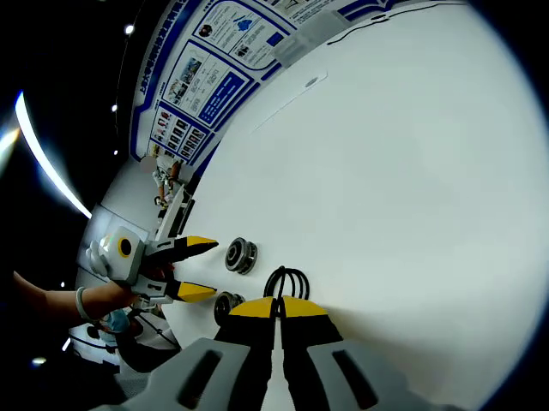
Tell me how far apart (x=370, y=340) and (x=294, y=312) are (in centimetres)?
5.2

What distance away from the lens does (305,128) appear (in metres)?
0.258

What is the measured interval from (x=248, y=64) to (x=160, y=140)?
95.18 inches

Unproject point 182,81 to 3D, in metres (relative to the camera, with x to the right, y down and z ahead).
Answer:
(-1.341, -1.827, 1.795)

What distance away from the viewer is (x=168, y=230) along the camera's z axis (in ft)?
6.051

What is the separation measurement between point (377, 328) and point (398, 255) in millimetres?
46

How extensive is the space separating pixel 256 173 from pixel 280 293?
22.3 centimetres

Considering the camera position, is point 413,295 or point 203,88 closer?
point 413,295

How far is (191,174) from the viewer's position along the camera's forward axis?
232.7 centimetres

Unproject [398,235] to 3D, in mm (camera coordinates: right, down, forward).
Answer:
(77, 15, 97)

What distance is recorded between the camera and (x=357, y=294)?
101mm

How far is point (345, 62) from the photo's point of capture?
11.09 inches

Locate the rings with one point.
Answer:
(285, 281)

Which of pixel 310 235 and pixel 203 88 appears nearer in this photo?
pixel 310 235

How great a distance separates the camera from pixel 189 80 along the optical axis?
1785mm

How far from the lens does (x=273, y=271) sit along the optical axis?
0.170 meters

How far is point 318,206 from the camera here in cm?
16.5

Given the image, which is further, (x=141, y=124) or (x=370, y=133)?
(x=141, y=124)
